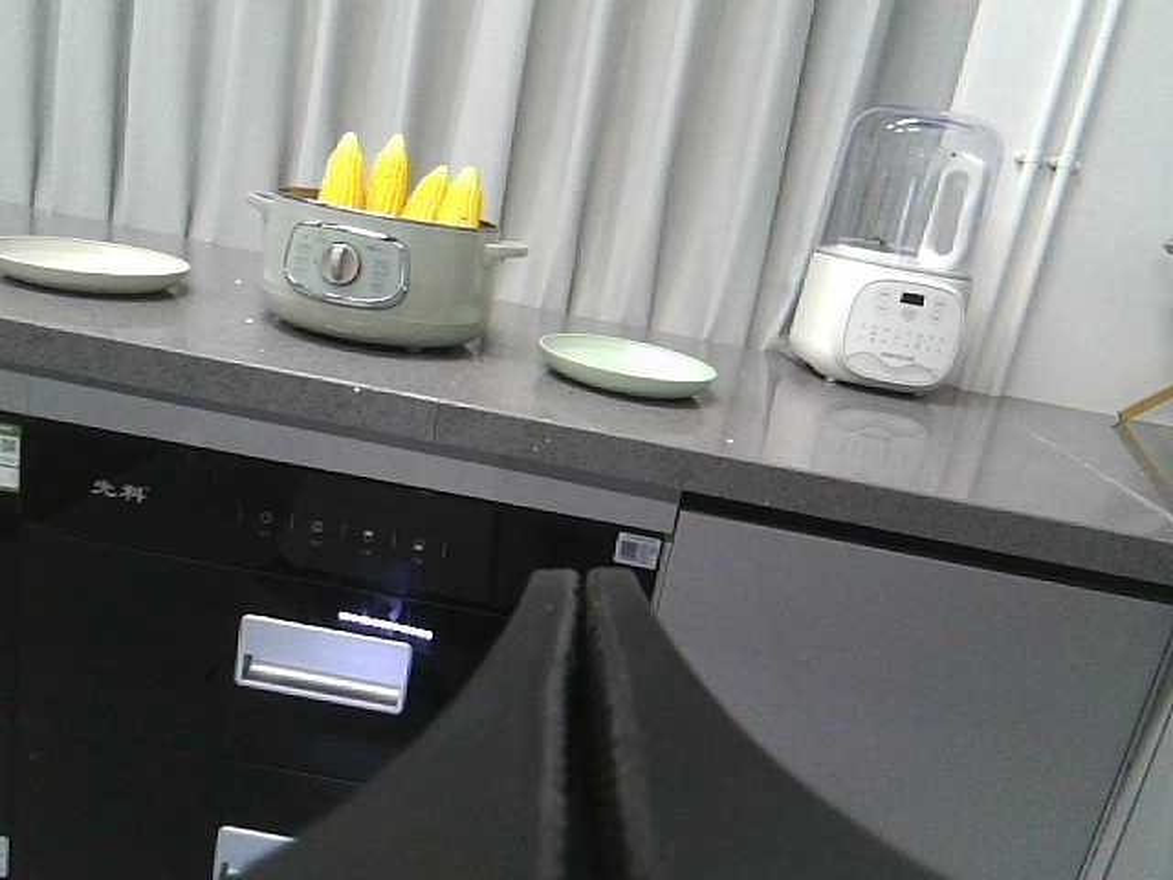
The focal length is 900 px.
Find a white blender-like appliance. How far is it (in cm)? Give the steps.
Position in the image: (877, 321)
Endpoints: (865, 384), (923, 110)
Size in the image = √((923 − 865)² + (384 − 110)²) = 280 px
Actual size ≈ 36.1 cm
Depth = focal length × actual size / size in the image = 900 × 36.1 / 280 = 116.0 cm
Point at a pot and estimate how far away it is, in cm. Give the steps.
Position in the image: (352, 274)
Endpoints: (265, 251), (490, 295)
Size in the image = √((490 − 265)² + (295 − 251)²) = 229 px
Actual size ≈ 23.0 cm
Depth = focal length × actual size / size in the image = 900 × 23.0 / 229 = 90.4 cm
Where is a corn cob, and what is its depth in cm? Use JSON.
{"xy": [393, 165], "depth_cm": 104.8}
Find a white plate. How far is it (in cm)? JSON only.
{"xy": [66, 264], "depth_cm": 98.3}
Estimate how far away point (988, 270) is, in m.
1.362
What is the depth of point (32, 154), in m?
1.427
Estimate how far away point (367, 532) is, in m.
0.841
